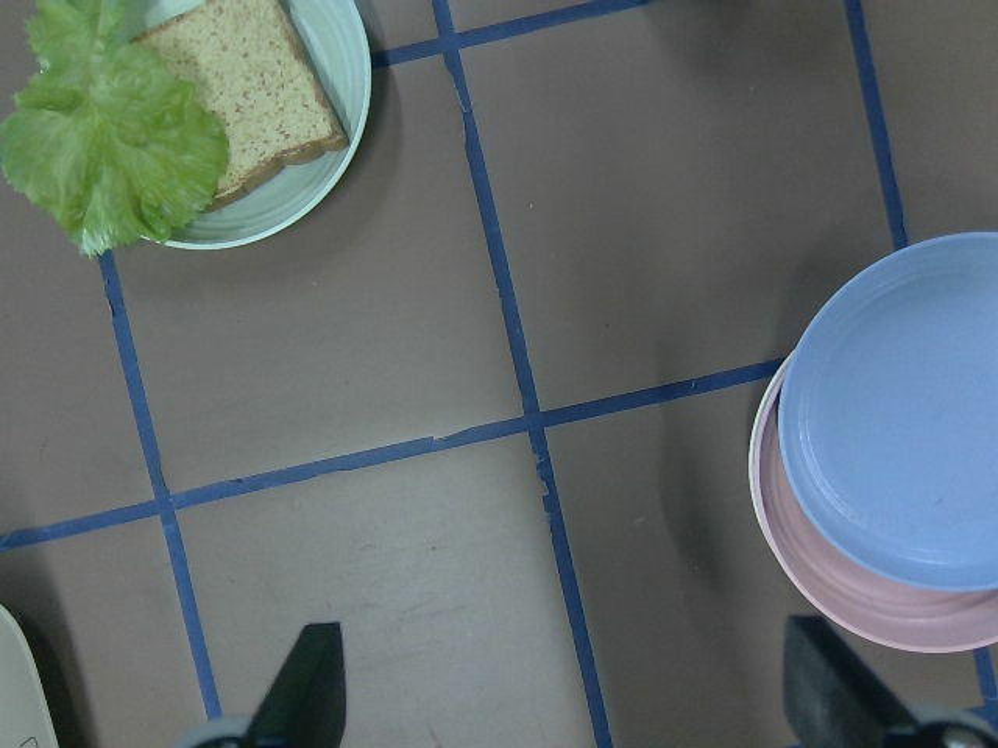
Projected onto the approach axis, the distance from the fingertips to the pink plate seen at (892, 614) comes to 0.263 metres.
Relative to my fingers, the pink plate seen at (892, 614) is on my right.
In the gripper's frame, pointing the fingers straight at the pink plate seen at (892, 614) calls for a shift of 0.219 metres to the right and 0.115 metres down.
